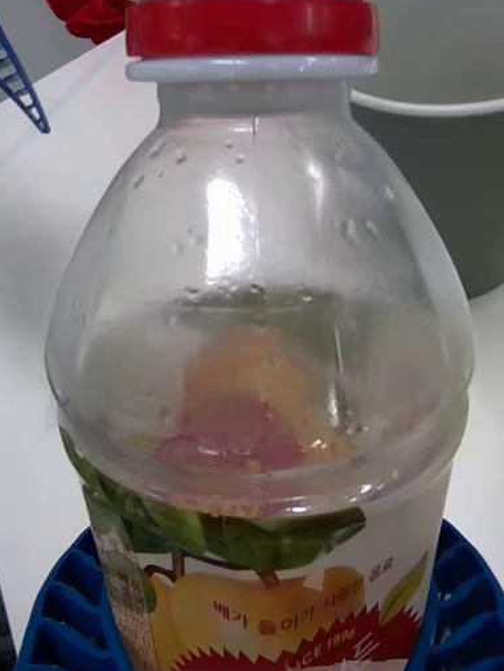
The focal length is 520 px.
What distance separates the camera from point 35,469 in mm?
475

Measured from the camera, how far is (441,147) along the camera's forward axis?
286 mm

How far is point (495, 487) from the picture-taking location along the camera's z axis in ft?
1.255

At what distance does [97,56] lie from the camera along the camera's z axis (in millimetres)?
785

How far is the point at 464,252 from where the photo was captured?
0.381 metres

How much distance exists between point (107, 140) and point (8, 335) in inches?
11.50

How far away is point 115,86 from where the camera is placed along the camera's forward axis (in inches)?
29.08

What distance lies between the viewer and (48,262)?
0.608m

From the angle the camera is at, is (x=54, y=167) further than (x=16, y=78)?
Yes

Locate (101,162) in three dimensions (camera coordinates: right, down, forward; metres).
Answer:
(-0.191, -0.220, 0.671)

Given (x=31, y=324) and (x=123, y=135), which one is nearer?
(x=31, y=324)

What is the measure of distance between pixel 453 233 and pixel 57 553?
15.78 inches

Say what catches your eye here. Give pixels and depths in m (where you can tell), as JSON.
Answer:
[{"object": "gray bin", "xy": [496, 175], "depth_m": 0.304}, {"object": "bottle", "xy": [258, 360]}]

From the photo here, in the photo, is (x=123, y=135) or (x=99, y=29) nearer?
(x=123, y=135)

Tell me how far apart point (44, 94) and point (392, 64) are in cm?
56.2

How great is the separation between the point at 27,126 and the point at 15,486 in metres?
0.523

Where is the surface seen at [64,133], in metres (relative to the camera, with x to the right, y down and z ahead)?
(-0.256, -0.276, 0.719)

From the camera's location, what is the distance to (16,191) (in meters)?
0.683
